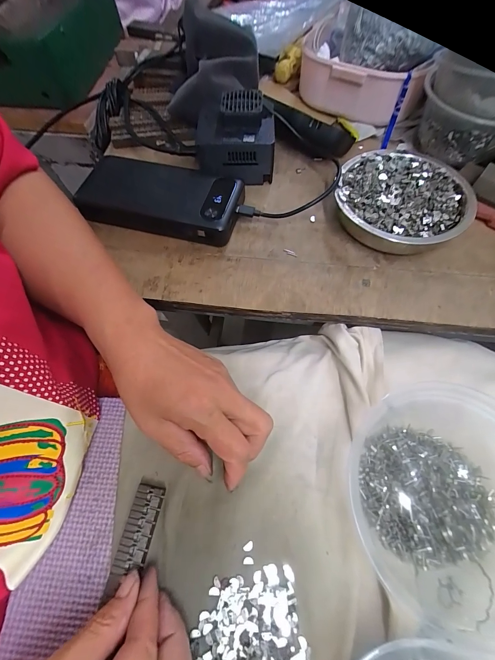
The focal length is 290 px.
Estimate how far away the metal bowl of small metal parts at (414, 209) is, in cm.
27.5
